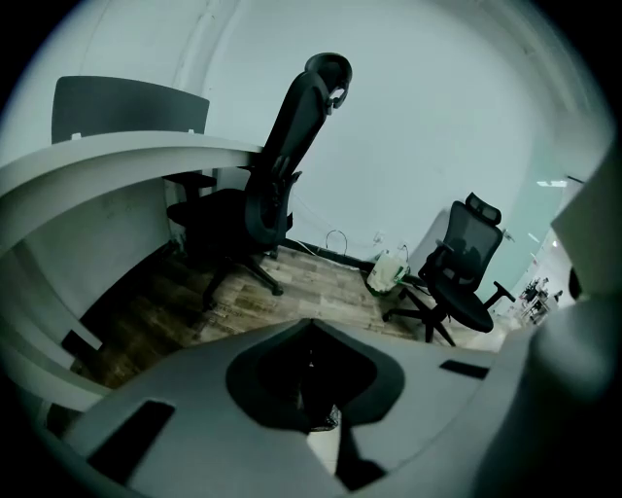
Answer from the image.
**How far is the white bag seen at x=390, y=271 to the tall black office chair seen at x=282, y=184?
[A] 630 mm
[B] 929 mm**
[B] 929 mm

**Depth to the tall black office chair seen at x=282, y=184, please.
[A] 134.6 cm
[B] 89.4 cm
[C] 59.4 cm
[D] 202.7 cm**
[C] 59.4 cm

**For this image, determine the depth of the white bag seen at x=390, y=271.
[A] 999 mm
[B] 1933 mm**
[A] 999 mm

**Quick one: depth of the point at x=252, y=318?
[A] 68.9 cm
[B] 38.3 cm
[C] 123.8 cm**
[A] 68.9 cm

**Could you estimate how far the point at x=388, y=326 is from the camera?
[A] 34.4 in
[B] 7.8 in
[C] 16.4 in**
[A] 34.4 in

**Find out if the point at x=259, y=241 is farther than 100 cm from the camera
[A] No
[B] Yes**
[A] No

